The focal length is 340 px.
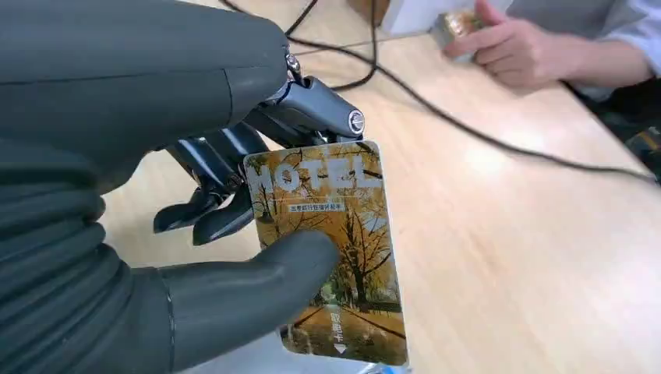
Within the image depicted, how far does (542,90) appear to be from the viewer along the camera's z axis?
1.079 feet

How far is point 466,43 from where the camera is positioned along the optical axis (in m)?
0.293

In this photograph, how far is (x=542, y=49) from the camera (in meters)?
0.289

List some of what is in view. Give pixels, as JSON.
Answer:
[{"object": "card", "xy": [360, 253]}]
